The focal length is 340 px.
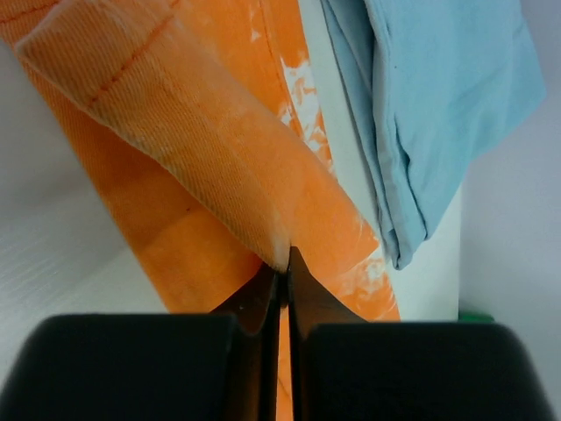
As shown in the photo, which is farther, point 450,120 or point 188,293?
point 450,120

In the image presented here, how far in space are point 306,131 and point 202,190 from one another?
12.0 cm

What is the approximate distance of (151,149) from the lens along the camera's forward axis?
0.115 m

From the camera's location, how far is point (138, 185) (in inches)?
5.83

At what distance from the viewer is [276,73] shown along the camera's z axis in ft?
0.633

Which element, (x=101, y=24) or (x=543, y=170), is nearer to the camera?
(x=101, y=24)

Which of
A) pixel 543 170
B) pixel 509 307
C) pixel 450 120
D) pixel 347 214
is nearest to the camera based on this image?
pixel 347 214

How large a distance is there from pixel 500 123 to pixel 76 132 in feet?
1.392

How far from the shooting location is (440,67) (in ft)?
0.992

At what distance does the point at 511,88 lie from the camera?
38.0 centimetres

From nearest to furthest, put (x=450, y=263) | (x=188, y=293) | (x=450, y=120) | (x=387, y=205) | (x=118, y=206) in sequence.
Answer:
1. (x=118, y=206)
2. (x=188, y=293)
3. (x=387, y=205)
4. (x=450, y=120)
5. (x=450, y=263)

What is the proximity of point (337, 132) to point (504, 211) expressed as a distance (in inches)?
17.53

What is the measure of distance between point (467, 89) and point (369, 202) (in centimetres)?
15.8

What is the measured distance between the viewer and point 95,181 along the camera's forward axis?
0.448 feet

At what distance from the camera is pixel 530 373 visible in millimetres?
31

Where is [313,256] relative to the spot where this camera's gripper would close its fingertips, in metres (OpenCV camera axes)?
(0.018, 0.007, 0.048)

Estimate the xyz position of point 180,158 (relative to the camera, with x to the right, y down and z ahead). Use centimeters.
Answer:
(-3.7, -1.9, 11.9)

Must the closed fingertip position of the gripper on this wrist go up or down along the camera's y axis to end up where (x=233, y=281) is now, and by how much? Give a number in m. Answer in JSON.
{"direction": "down", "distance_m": 0.021}

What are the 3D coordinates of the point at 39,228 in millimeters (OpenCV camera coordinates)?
(-91, 6, 127)

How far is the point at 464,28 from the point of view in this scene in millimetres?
311

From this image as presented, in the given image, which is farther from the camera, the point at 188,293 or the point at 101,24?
the point at 188,293

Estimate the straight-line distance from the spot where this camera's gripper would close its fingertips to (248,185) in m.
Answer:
0.036

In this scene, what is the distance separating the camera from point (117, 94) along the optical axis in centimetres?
10.6

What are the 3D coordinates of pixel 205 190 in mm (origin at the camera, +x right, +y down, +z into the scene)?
(-29, -8, 124)

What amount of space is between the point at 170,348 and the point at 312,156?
16.2 centimetres

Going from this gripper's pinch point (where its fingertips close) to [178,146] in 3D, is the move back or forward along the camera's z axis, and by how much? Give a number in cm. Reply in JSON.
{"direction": "back", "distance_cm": 3.1}

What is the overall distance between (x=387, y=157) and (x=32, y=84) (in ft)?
0.746
